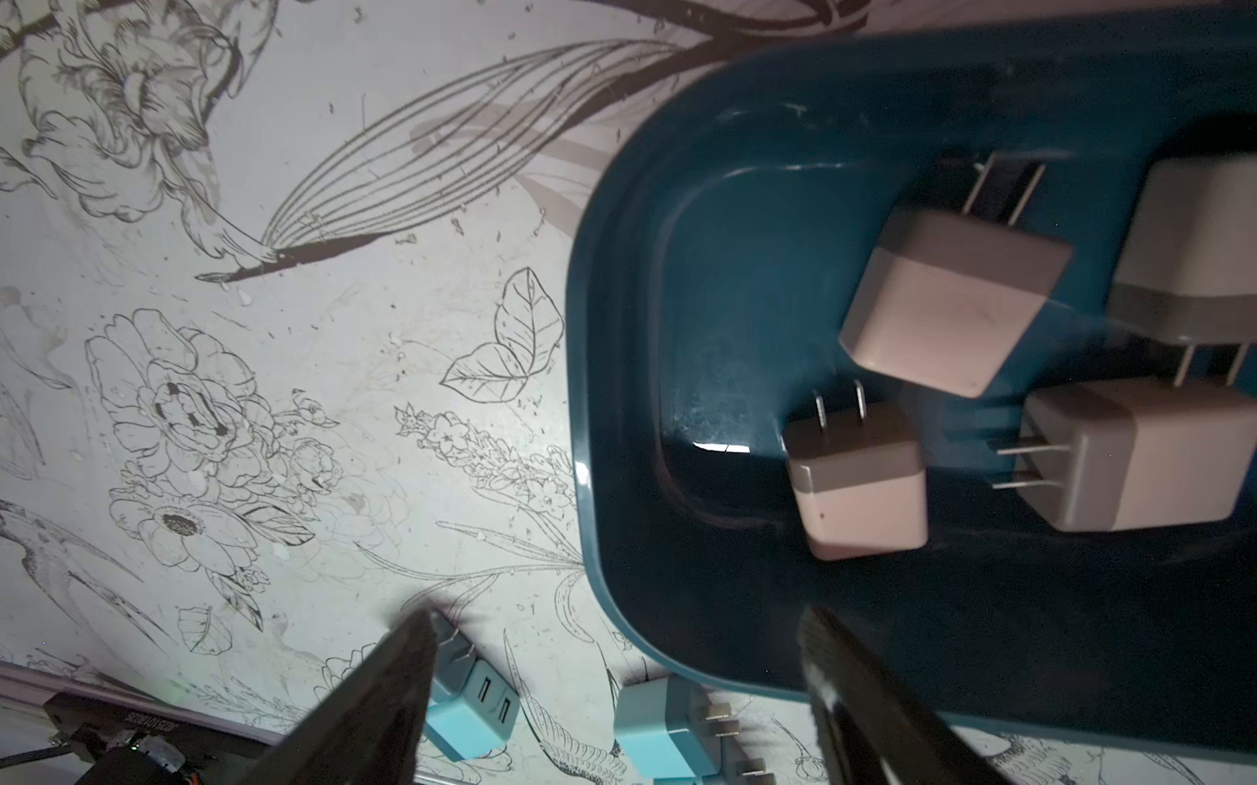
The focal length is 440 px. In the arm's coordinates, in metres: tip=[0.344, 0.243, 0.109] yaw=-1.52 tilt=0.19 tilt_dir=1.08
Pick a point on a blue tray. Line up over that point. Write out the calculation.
Blue tray: at (1071, 636)
Where the gripper would land: (661, 429)
Gap right in the image ≈ 0.145 m
Gap up in the image ≈ -0.046 m
Image right, in the arm's axes = (cos(yaw), sin(yaw)) = (cos(-1.52), sin(-1.52)) = (0.051, -0.999)
Image up, in the arm's axes = (-sin(yaw), cos(yaw)) = (0.999, 0.051)
Move = gap right × image right + gap up × image up = 0.145 × (0.051, -0.999) + (-0.046) × (0.999, 0.051) = (-0.039, -0.147) m
Target = tip + move = (0.344, 0.243) + (-0.039, -0.147) = (0.305, 0.096) m
Distance to move = √((-0.039)² + (-0.147)²) = 0.152 m
Already lined up (within 0.02 m)? 0.152 ≥ 0.02, so no
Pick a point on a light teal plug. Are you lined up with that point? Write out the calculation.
Light teal plug: at (469, 721)
Where the gripper would land: (661, 429)
Gap right in the image ≈ -0.099 m
Gap up in the image ≈ -0.167 m
Image right, in the arm's axes = (cos(yaw), sin(yaw)) = (cos(-1.52), sin(-1.52)) = (0.051, -0.999)
Image up, in the arm's axes = (-sin(yaw), cos(yaw)) = (0.999, 0.051)
Move = gap right × image right + gap up × image up = -0.099 × (0.051, -0.999) + (-0.167) × (0.999, 0.051) = (-0.172, 0.090) m
Target = tip + move = (0.344, 0.243) + (-0.172, 0.090) = (0.172, 0.333) m
Distance to move = √((-0.172)² + 0.090²) = 0.194 m
Lined up (within 0.02 m)? 0.194 ≥ 0.02, so no
